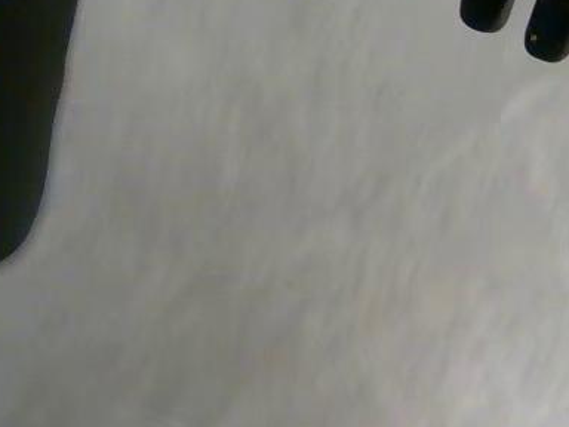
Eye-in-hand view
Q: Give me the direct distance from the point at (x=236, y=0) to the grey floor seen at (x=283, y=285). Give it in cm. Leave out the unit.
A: 40.2
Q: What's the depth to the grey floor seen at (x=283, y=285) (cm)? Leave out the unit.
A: 85.1
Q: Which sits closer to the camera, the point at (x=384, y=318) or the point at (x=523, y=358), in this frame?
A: point at (x=384, y=318)
